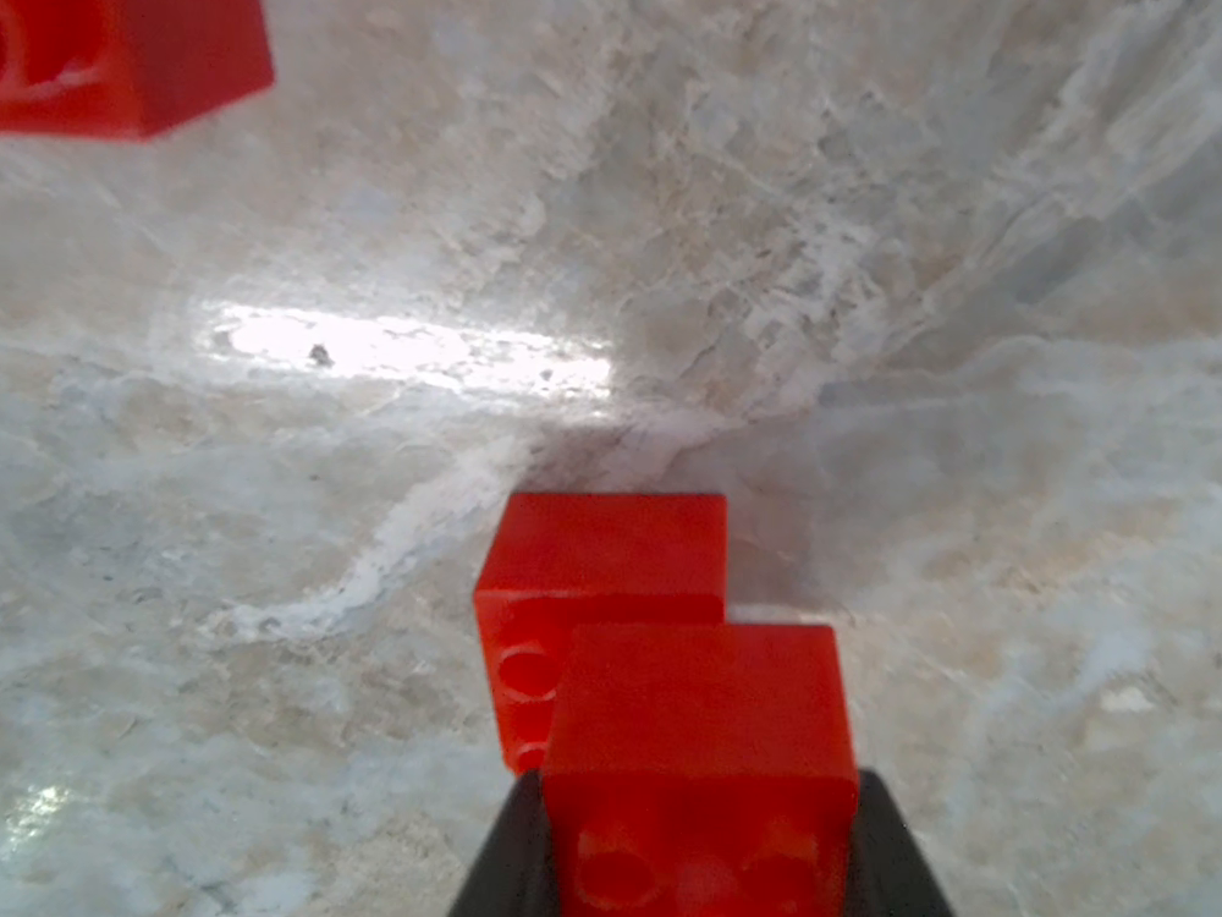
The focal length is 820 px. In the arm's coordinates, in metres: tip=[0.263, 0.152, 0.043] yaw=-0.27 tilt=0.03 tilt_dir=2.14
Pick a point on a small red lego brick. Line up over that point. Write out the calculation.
Small red lego brick: at (698, 730)
Where the gripper would land: (729, 816)
Offset right in the image ≈ -0.004 m
Offset up in the image ≈ 0.017 m
Image right, in the arm's axes = (cos(yaw), sin(yaw)) = (cos(-0.27), sin(-0.27)) = (0.964, -0.267)
Image up, in the arm's axes = (-sin(yaw), cos(yaw)) = (0.267, 0.964)
Move = offset right × image right + offset up × image up = -0.004 × (0.964, -0.267) + 0.017 × (0.267, 0.964) = (0.001, 0.017) m
New position = tip + move = (0.263, 0.152) + (0.001, 0.017) = (0.264, 0.169) m
Distance to move = √(0.001² + 0.017²) = 0.017 m
Lined up before the move (within 0.02 m)? 0.017 < 0.02, so yes
